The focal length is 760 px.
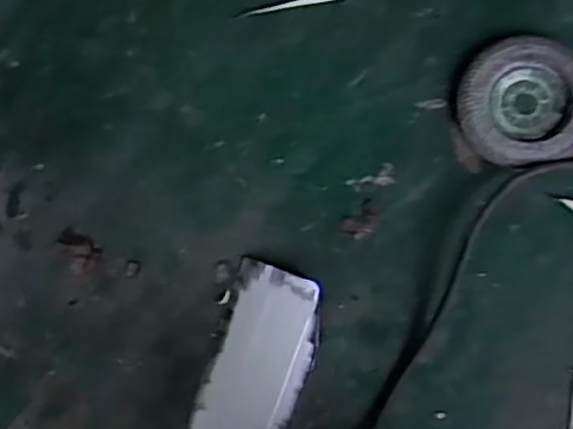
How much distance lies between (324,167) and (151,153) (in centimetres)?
13.5

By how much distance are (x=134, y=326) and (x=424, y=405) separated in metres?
0.221

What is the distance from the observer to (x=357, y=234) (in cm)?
55.3

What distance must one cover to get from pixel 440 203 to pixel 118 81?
264 mm

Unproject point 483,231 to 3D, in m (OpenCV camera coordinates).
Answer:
(0.137, 0.012, 0.531)

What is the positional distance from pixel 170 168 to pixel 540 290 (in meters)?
0.284

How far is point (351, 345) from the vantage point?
541mm

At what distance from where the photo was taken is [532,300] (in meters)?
0.539

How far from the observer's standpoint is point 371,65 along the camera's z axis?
55.7 cm

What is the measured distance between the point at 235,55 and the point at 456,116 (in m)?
0.172

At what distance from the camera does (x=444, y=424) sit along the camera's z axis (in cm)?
54.4

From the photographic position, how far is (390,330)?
0.546m

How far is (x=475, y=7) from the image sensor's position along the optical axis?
1.817 ft

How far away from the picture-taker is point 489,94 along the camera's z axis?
0.539m

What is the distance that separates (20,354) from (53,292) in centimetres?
5.5

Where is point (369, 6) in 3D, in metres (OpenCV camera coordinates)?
(0.061, -0.154, 0.562)

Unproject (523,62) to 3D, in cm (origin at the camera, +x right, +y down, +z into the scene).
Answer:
(16.5, -10.6, 53.4)

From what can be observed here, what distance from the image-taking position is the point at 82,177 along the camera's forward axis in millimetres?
585
